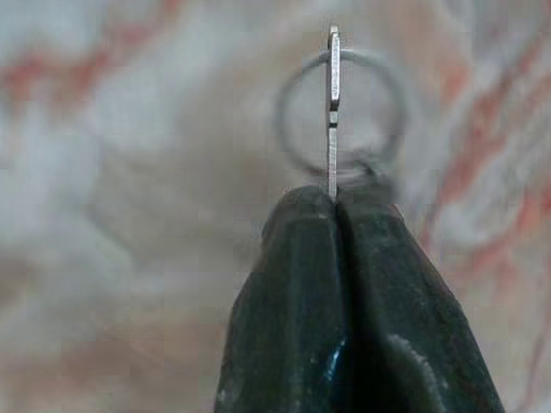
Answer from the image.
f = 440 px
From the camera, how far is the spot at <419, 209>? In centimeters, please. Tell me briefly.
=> The distance from the camera to the spot at <419, 209> is 26.3 centimeters.
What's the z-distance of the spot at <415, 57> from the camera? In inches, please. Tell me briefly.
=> The distance between the lens and the spot at <415, 57> is 8.0 inches.
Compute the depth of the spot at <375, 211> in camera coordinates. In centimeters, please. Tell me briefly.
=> The spot at <375, 211> is at a depth of 7.4 centimeters.
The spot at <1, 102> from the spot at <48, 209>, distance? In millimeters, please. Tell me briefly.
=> From the spot at <1, 102> to the spot at <48, 209> it is 44 millimeters.
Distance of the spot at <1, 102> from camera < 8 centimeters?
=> No
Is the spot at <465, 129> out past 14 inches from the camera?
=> No
